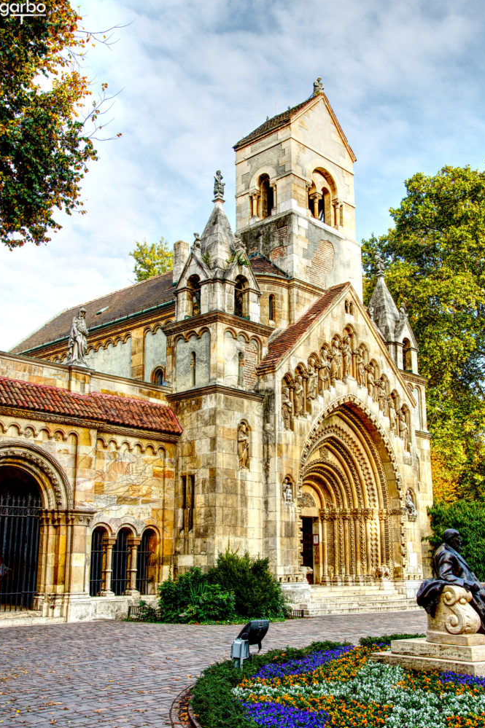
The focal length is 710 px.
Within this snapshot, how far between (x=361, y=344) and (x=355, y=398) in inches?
88.1

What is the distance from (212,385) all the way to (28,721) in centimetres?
1429

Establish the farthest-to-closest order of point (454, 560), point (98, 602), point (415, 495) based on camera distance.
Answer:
point (415, 495)
point (98, 602)
point (454, 560)

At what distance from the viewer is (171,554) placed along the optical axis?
2138cm

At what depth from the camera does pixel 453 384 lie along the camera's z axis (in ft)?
129

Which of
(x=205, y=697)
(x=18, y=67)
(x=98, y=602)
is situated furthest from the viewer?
(x=98, y=602)

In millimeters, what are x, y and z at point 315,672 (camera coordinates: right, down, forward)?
(959, 4056, 9336)

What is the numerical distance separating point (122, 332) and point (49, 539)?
39.0 feet

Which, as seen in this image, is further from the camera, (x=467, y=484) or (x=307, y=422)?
(x=467, y=484)

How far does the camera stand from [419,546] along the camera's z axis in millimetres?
27999

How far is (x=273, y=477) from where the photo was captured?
2156 centimetres

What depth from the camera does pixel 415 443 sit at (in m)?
29.0

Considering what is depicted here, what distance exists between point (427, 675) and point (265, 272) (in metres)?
18.9

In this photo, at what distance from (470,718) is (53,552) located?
522 inches

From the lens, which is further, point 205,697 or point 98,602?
point 98,602

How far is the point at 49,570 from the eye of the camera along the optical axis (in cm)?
1817

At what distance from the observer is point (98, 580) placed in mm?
19690

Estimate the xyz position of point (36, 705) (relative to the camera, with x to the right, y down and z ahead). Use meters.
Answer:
(-2.41, 3.98, 8.27)

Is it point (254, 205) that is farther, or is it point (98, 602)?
point (254, 205)

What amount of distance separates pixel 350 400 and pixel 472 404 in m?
13.4

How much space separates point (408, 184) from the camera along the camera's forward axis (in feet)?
135

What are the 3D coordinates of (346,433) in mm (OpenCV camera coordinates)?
(3906, 2622, 26603)

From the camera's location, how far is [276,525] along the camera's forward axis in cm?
2113
